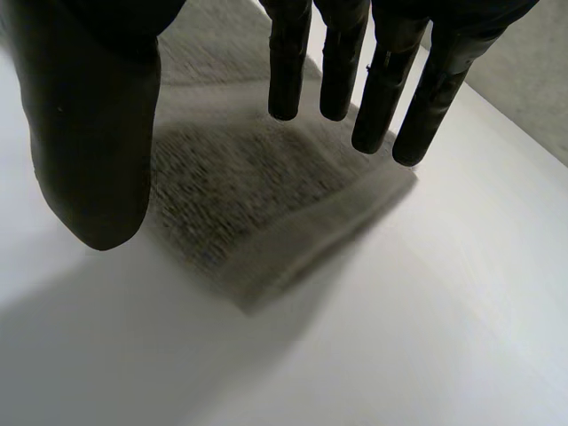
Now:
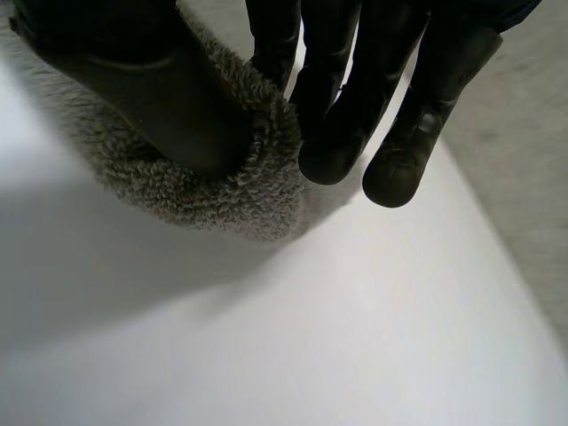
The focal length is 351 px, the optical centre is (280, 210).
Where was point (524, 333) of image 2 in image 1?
[564, 192]
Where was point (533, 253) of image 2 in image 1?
[552, 115]
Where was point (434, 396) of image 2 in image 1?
[451, 243]
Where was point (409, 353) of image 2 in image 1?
[407, 206]
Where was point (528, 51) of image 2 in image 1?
out of view
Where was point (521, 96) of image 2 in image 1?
out of view
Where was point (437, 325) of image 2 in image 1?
[441, 182]
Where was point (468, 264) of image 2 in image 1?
[472, 134]
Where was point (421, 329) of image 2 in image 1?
[418, 185]
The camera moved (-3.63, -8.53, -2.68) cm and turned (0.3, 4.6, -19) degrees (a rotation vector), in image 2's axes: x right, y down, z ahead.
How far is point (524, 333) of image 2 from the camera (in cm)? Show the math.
Same point in image 1: (564, 192)
Lens distortion: small
With the camera's turn undone = (564, 192) rotated by (-0.3, -4.6, 19) degrees = (511, 278)
Shift in y = 278 - 333 = -55 px
Pixels from centre = 278 - 210 = 68 px
Depth = (focal length * move down - pixels from centre * move ahead) / shift = (351 * (-8.53) - 68 * (-2.68)) / (-55) = (-2994.03 - (-182.24)) / (-55) = -2811.79 / (-55) = 51.1 cm
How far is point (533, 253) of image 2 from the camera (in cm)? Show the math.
Same point in image 1: (552, 115)
Lens distortion: small
With the camera's turn undone = (552, 115) rotated by (-0.3, -4.6, 19) degrees = (524, 206)
Shift in y = 206 - 253 = -47 px
Pixels from centre = 206 - 210 = -4 px
Depth = (focal length * move down - pixels from centre * move ahead) / shift = (351 * (-8.53) - (-4) * (-2.68)) / (-47) = (-2994.03 - 10.72) / (-47) = -3004.75 / (-47) = 63.9 cm
